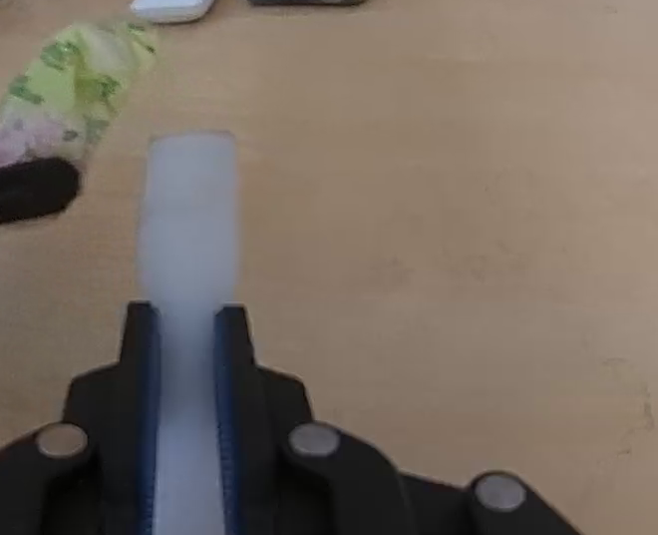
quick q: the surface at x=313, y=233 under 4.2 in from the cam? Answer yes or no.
No
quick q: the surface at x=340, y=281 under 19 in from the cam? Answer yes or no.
Yes
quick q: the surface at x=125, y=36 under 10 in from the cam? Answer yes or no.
Yes
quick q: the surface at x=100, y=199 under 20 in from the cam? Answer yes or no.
Yes
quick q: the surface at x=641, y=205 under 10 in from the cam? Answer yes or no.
Yes
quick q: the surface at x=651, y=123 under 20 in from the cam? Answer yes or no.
Yes
